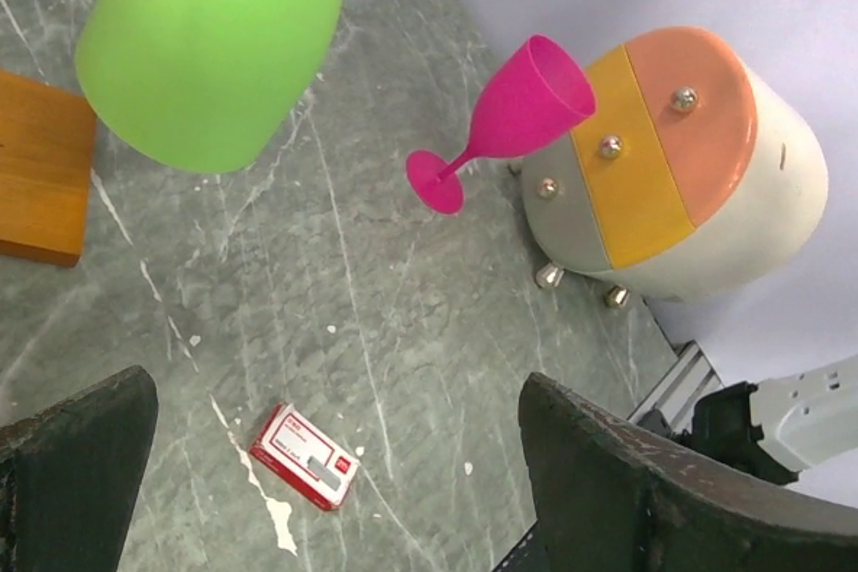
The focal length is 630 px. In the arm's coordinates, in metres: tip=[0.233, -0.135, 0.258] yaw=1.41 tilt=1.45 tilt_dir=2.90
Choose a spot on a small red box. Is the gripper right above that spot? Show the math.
Small red box: pixel (296, 449)
Spot straight below the gripper: (83, 541)
Error right in the image ≈ 0.115 m
Error up in the image ≈ 0.069 m
Image right, in the arm's axes = (cos(yaw), sin(yaw)) = (cos(1.41), sin(1.41)) = (0.160, 0.987)
Image up, in the arm's axes = (-sin(yaw), cos(yaw)) = (-0.987, 0.160)
Move = error right * image right + error up * image up = 0.115 * (0.160, 0.987) + 0.069 * (-0.987, 0.160) = (-0.050, 0.125) m
Goal = tip + move = (0.233, -0.135) + (-0.050, 0.125) = (0.183, -0.010) m
Length of the move = sqrt((-0.050)^2 + 0.125^2) = 0.135 m
Lined up (within 0.02 m)? 0.135 >= 0.02, so no
